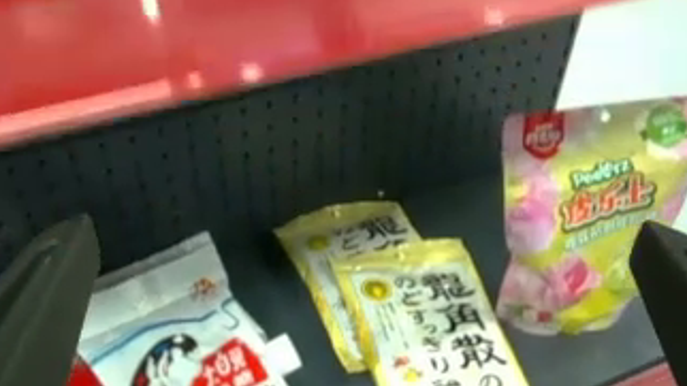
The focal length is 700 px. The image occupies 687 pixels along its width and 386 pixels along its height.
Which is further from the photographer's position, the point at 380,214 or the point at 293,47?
the point at 380,214

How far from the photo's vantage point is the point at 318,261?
64.8 centimetres

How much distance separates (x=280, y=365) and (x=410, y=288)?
0.456 ft

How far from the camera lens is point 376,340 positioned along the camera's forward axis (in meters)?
0.569

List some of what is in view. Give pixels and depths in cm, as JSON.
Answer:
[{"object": "low shelf", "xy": [587, 380], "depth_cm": 58.7}]

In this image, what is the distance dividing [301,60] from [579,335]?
483 millimetres

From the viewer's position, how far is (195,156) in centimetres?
60.7

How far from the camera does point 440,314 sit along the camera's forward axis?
596 millimetres

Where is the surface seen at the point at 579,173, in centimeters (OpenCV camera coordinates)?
(18.2, -1.3, 55.0)

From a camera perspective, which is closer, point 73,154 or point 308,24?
point 308,24

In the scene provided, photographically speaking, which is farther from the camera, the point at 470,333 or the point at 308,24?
the point at 470,333

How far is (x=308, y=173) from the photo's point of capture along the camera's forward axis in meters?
0.675

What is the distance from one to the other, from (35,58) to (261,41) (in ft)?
0.213

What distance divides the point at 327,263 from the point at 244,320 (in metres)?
0.116

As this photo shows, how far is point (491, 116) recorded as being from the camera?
741 millimetres

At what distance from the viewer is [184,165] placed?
607mm

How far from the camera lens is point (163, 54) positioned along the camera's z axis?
20.8 cm

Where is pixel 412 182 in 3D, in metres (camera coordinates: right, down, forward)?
(0.073, -0.009, 0.744)
